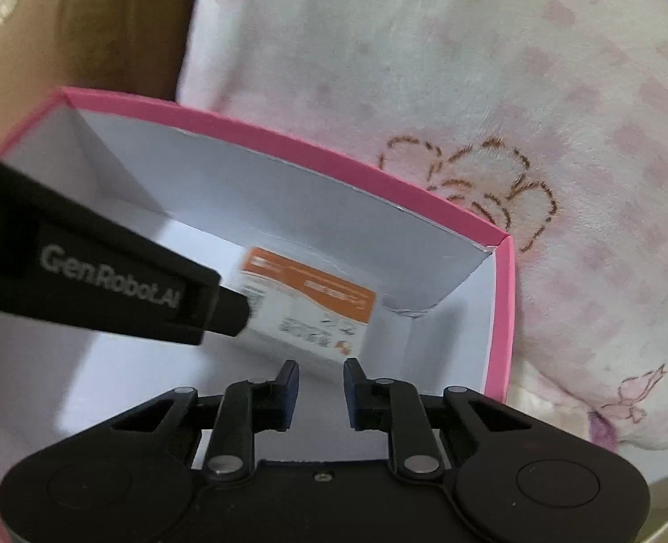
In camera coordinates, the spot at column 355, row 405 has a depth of 4 in.
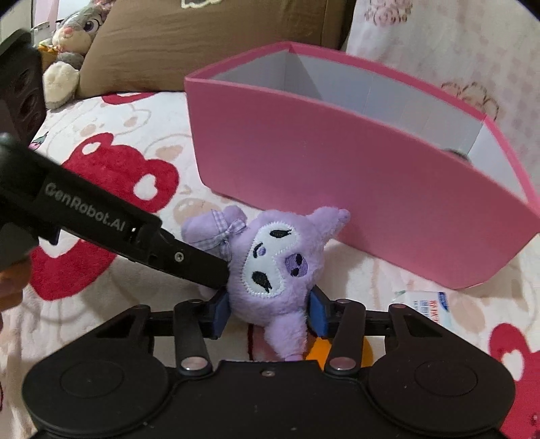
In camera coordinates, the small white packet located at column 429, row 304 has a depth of 6 in.
